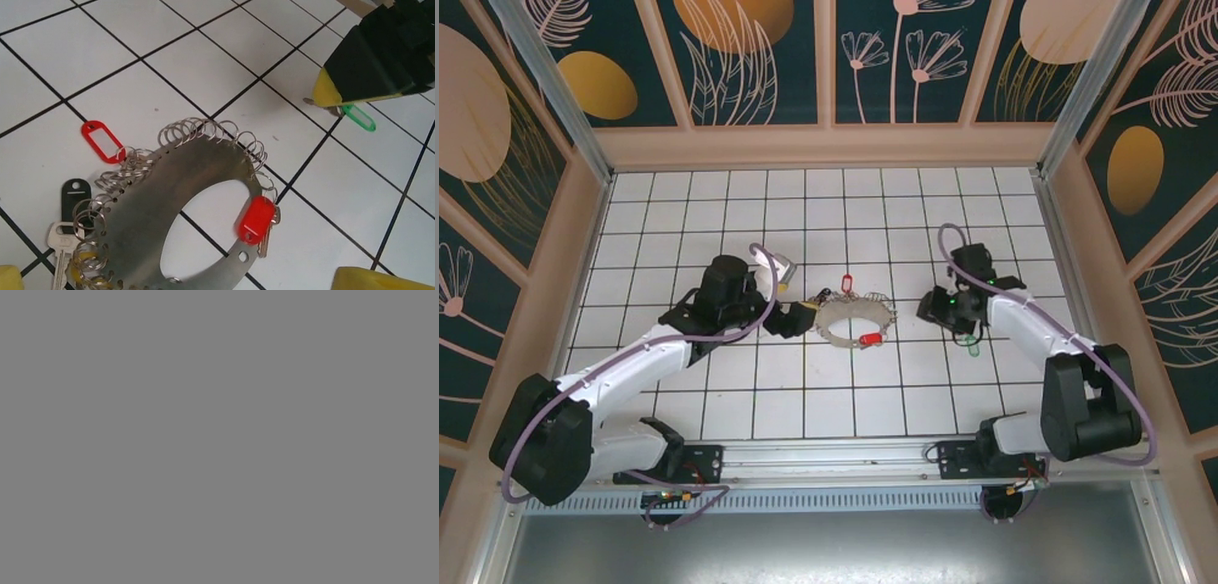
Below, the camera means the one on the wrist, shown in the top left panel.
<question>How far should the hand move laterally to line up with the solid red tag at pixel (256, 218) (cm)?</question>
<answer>6.8 centimetres to the right</answer>
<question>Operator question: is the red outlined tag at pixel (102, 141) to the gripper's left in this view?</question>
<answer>Yep</answer>
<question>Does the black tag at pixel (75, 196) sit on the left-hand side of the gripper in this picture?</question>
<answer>Yep</answer>
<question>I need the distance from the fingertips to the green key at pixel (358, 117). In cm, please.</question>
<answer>Approximately 38.2 centimetres</answer>
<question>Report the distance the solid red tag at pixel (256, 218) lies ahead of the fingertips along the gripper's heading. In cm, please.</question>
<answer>Approximately 15.9 centimetres</answer>
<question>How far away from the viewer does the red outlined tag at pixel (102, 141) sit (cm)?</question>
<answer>Approximately 28.4 centimetres</answer>
